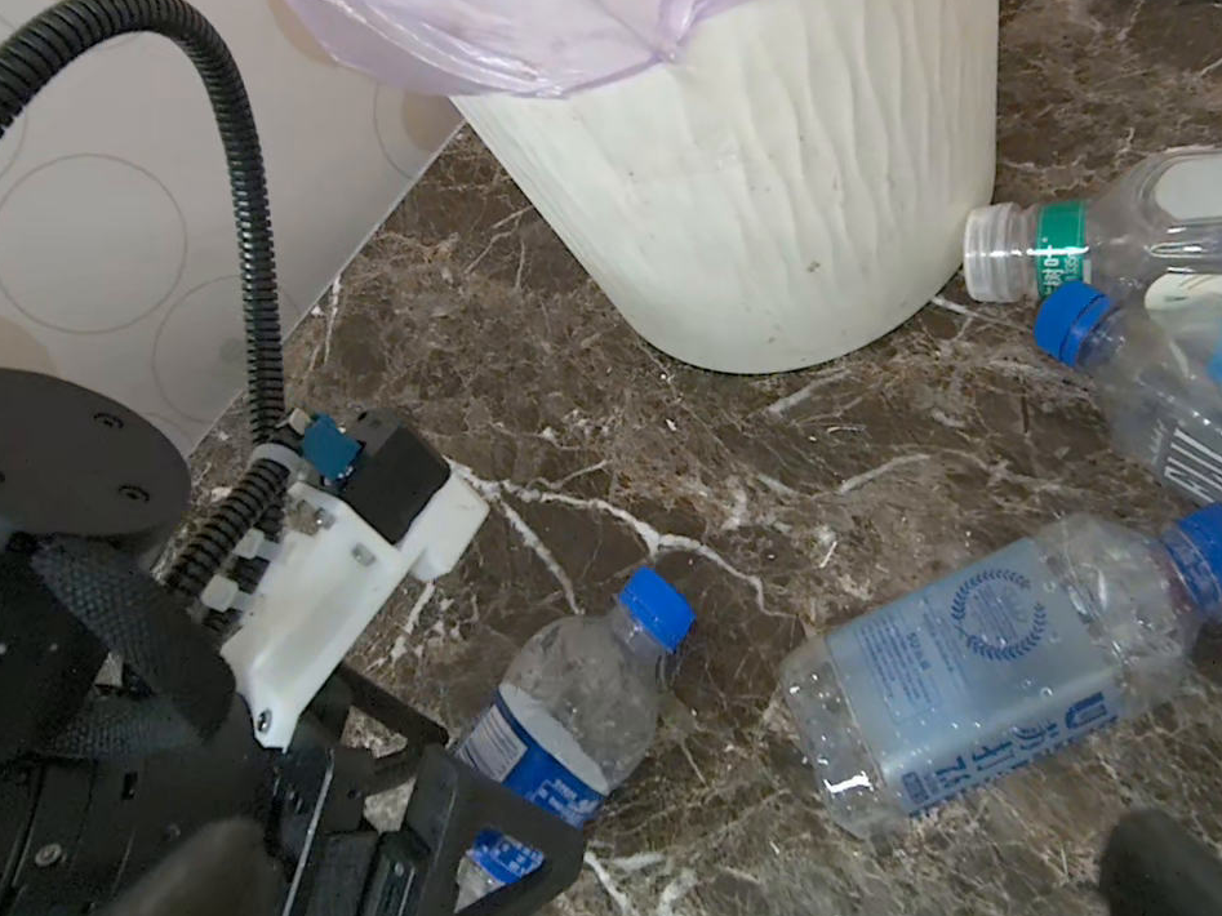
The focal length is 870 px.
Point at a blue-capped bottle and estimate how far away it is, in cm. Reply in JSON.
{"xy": [561, 734], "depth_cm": 30.7}
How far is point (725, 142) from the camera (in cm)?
29.2
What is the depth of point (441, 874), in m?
0.23
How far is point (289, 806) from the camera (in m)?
0.23
